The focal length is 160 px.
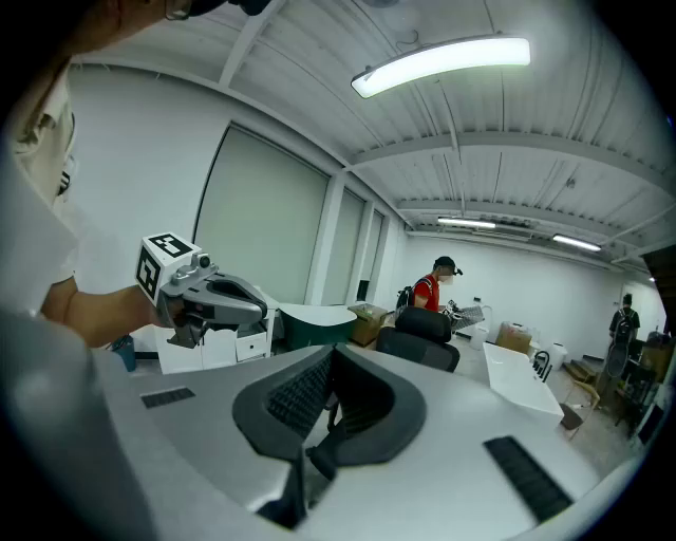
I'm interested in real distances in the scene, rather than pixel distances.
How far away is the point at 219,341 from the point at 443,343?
63.33 inches

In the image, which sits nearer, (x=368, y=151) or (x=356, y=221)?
(x=368, y=151)

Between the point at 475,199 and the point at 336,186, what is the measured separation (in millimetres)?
2474

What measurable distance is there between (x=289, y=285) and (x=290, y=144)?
1824 mm

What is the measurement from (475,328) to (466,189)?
9.725 ft

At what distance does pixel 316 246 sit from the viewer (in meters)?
2.35

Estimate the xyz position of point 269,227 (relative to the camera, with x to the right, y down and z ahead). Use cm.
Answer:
(-84.3, -49.1, 180.4)

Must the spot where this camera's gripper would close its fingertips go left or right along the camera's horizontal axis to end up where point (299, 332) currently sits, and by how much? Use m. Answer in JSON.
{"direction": "left", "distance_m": 0.412}

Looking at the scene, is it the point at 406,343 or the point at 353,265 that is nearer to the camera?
the point at 406,343

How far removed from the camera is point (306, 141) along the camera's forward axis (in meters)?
1.69

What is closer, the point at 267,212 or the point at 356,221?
the point at 267,212

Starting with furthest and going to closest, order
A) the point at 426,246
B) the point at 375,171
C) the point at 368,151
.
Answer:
the point at 426,246, the point at 375,171, the point at 368,151

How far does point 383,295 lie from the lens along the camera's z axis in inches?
157.11

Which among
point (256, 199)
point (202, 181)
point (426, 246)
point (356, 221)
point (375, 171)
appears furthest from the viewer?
point (426, 246)

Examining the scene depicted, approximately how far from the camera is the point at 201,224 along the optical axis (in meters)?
1.24

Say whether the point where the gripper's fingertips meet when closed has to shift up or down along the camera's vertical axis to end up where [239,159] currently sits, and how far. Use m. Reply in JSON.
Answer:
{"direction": "up", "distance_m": 1.230}

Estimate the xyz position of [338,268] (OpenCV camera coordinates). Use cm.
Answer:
(-2.3, 1.0, 280.7)

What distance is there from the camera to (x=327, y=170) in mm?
2121

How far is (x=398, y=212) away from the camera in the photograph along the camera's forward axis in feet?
11.48

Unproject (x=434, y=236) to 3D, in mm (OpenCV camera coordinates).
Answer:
(2519, -857, 3843)

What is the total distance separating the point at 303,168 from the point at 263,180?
62.4 centimetres

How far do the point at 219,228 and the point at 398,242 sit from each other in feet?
12.84

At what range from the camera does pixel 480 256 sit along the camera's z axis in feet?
10.56

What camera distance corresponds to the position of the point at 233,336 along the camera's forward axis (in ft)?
3.66

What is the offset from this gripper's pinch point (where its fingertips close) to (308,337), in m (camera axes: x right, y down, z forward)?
(-0.318, 0.676, 1.480)

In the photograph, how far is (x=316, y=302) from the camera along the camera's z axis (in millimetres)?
2385

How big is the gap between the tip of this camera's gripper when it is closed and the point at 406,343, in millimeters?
1001
